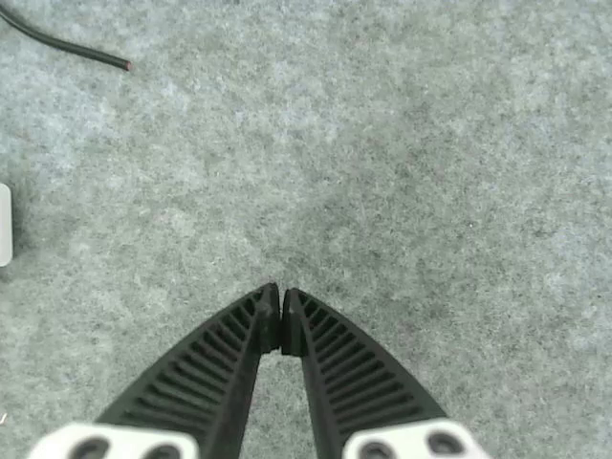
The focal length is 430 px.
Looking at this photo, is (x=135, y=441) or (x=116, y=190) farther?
(x=116, y=190)

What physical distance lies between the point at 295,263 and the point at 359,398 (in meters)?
0.080

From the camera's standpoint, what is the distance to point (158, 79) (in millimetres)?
165

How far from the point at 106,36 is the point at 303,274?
0.387ft

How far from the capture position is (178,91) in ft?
0.543

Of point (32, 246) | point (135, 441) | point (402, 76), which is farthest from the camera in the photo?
point (402, 76)

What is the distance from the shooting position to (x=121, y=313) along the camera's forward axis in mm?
155

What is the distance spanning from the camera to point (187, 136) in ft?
0.538

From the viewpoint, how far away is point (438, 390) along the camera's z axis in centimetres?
16.4

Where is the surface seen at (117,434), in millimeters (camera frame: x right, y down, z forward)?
(-33, 34, 73)

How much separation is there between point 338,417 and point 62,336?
116 millimetres

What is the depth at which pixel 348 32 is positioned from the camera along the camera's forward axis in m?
0.175

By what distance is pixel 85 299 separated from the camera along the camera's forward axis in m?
0.154

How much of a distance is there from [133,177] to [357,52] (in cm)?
10.0

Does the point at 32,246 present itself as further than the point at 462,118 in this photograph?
No

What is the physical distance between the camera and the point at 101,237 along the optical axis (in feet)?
0.515

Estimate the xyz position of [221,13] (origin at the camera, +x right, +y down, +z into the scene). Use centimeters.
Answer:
(-3.7, -8.5, 17.0)

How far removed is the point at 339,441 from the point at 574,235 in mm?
146

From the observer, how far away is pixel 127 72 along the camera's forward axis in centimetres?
16.4

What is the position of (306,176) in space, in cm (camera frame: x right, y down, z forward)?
(-0.4, -2.1, 16.7)

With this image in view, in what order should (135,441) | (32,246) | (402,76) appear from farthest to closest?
(402,76), (32,246), (135,441)

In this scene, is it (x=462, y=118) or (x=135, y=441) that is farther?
(x=462, y=118)

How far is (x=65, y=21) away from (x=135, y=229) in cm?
8.5
